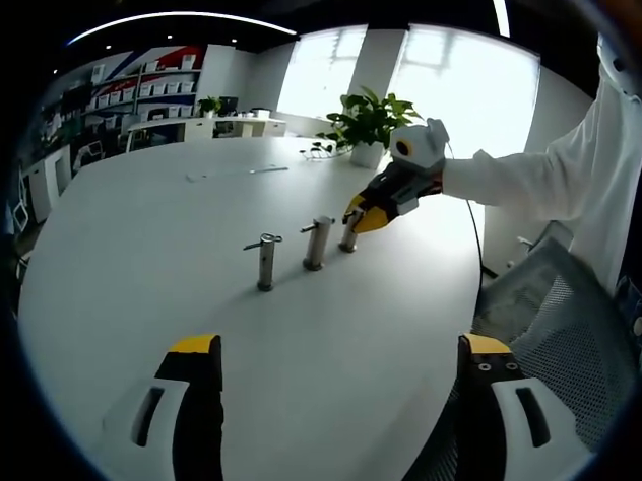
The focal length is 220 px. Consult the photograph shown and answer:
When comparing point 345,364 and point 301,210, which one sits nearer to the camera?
point 345,364

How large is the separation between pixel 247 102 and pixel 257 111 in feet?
5.426

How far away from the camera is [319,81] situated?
2.930 meters

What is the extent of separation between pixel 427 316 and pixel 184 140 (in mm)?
3055

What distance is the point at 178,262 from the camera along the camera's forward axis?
0.215m

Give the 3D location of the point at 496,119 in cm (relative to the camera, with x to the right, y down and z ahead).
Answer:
(186.4, -134.6, 145.1)

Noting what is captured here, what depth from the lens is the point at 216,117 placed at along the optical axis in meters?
2.657

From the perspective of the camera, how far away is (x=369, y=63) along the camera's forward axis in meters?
2.181

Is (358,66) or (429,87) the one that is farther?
(358,66)

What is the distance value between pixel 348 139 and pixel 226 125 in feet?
12.787

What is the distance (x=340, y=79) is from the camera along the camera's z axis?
266.2 cm

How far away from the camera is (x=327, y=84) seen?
2853 mm

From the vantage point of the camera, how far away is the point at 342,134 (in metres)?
0.789

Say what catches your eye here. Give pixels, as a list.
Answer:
- mesh chair [566, 333]

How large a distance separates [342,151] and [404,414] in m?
1.076

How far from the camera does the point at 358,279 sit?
0.860 ft

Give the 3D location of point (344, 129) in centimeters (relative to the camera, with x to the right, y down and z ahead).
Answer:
(9.3, -46.1, 80.0)

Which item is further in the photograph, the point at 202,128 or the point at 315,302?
the point at 202,128
